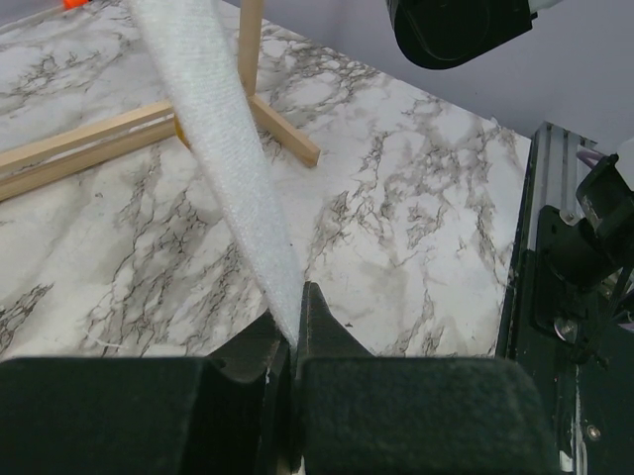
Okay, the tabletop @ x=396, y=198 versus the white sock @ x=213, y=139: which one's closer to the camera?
The white sock

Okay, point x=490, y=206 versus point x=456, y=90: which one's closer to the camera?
Point x=490, y=206

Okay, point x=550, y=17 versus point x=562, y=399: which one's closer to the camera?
Point x=562, y=399

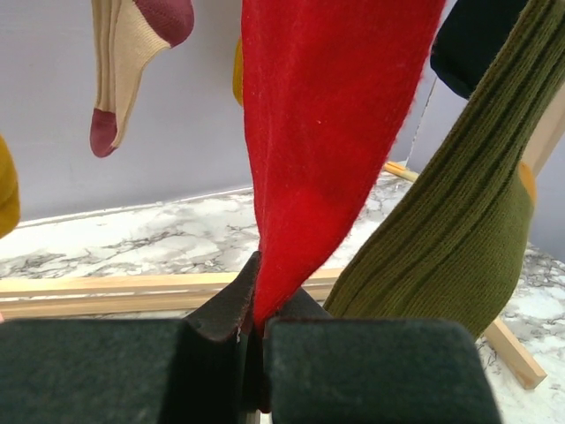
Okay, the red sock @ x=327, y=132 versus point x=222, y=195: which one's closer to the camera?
The red sock @ x=327, y=132

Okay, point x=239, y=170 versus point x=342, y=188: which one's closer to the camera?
Point x=342, y=188

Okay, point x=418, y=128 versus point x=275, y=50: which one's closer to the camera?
Point x=275, y=50

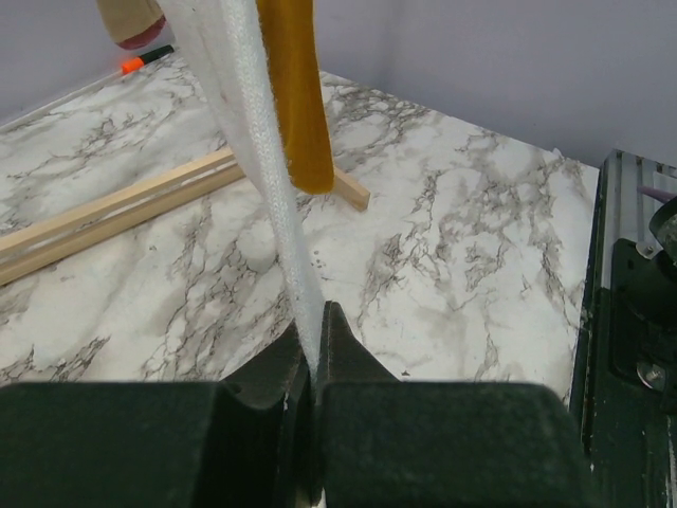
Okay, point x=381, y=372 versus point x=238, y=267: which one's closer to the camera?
Point x=381, y=372

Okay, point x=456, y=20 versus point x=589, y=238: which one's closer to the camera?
Point x=589, y=238

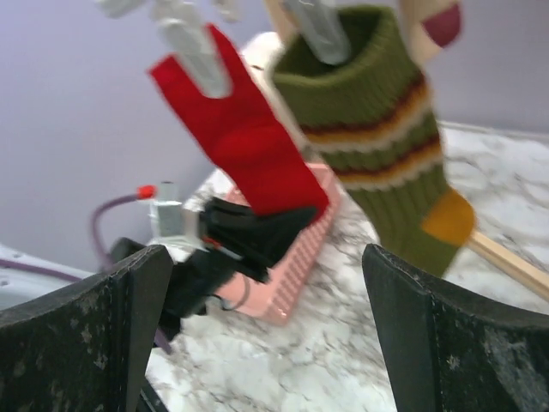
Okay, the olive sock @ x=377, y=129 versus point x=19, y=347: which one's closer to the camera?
Point x=19, y=347

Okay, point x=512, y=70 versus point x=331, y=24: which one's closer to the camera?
Point x=331, y=24

